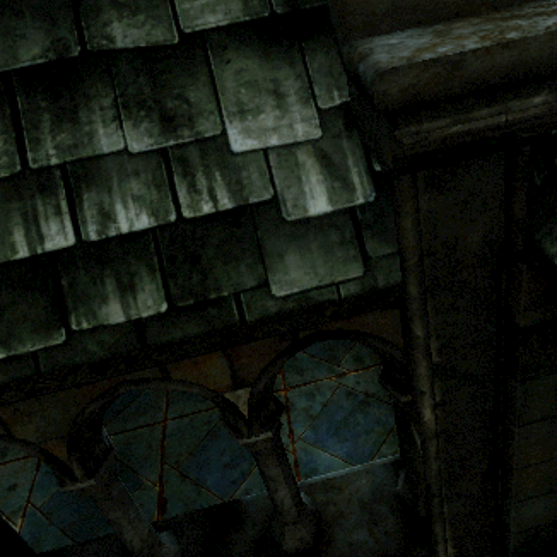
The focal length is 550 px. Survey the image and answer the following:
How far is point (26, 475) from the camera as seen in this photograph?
20.3 feet

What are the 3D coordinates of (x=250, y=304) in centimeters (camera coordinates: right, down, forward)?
(-10, 10, 222)

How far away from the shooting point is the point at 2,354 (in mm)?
2267

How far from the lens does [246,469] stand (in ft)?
18.3

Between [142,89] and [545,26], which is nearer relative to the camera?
[545,26]

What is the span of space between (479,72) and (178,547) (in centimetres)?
372

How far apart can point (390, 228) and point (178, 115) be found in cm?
99

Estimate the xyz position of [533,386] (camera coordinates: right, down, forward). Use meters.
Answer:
(1.17, 0.49, 2.42)

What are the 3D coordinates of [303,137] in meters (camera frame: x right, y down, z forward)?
(0.11, -0.59, 2.26)

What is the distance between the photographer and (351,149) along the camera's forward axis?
2239 mm

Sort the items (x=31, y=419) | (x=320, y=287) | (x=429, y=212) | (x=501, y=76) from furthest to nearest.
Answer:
(x=31, y=419) → (x=320, y=287) → (x=429, y=212) → (x=501, y=76)

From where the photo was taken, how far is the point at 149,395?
6711 millimetres

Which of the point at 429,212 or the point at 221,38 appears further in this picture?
the point at 221,38

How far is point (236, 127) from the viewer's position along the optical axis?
89.6 inches

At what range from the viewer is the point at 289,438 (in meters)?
5.74

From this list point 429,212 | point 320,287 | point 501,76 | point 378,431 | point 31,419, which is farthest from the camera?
point 378,431

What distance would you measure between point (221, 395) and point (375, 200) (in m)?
1.34

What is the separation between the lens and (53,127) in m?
2.31

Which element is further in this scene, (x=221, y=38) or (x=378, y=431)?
(x=378, y=431)

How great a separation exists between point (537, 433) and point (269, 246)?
5.37 feet

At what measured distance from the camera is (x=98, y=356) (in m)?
2.25

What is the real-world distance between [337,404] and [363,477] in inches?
71.7

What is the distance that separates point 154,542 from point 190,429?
2.38 metres
